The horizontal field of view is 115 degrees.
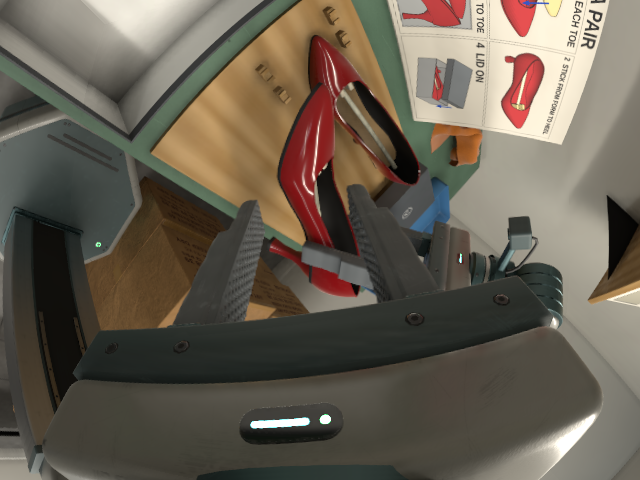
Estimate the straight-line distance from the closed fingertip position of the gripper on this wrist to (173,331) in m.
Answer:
0.139

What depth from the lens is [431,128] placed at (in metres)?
0.661

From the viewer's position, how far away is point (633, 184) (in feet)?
1.545

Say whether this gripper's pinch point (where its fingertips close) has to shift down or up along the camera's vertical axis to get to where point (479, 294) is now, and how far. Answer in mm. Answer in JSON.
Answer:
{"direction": "down", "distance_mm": 34}

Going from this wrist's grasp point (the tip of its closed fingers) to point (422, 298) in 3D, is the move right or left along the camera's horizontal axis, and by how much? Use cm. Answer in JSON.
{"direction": "right", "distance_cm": 3.6}

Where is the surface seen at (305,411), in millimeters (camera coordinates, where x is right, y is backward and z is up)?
(-3, -52, -31)

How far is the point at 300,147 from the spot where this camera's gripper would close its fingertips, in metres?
0.096

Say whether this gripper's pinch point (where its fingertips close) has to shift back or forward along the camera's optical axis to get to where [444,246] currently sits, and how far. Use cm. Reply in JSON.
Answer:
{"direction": "forward", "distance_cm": 12.4}

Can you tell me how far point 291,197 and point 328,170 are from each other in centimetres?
6.3

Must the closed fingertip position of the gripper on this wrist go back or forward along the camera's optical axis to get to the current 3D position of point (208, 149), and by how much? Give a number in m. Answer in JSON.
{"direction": "forward", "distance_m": 0.145}

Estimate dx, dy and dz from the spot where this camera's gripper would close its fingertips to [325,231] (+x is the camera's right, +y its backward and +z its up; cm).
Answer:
(1.6, -11.6, -1.2)

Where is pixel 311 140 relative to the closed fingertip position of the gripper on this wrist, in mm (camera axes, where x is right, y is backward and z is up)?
(2, -68, 69)

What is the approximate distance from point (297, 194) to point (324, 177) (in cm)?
6.4

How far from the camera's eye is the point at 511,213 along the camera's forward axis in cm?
115.9

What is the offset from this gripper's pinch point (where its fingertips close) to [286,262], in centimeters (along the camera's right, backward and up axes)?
(-21.8, -194.9, -17.3)

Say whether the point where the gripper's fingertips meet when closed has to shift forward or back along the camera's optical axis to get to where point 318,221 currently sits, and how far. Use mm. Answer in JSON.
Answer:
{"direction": "forward", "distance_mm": 111}

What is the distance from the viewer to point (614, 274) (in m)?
0.512

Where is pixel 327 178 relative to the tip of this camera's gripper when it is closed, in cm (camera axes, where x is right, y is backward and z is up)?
(1.8, -14.9, 4.9)

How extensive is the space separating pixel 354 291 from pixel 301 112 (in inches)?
9.20

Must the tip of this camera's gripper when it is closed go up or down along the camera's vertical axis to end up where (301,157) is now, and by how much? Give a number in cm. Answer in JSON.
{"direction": "up", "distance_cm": 5.5}
